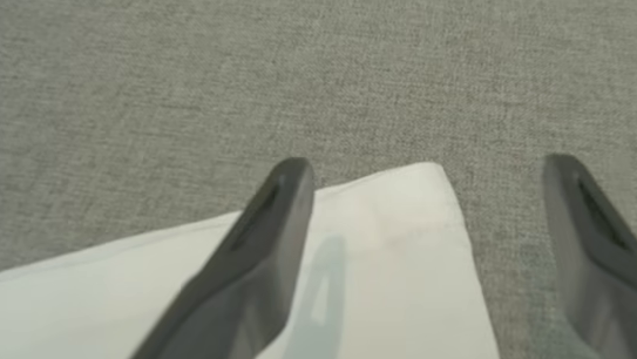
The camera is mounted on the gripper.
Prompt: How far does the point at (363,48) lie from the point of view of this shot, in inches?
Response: roughly 6.7 inches

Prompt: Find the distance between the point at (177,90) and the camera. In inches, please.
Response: roughly 6.6 inches

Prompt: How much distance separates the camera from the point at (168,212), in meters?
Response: roughly 0.148 meters

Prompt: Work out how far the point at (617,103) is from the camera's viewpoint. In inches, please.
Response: roughly 6.0 inches

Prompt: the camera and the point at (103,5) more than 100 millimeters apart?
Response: yes

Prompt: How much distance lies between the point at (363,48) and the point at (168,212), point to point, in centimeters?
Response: roughly 7.1 centimeters

